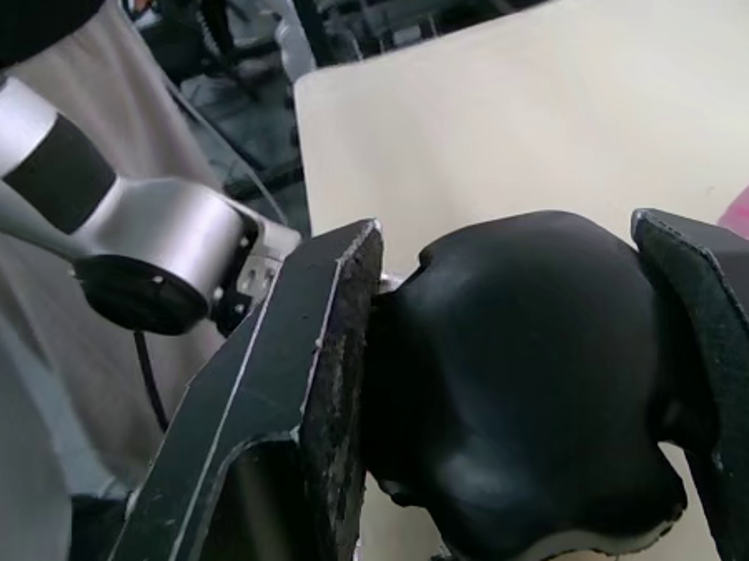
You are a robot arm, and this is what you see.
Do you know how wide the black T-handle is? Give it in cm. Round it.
Approximately 4 cm.
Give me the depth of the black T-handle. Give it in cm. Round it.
Approximately 7 cm.
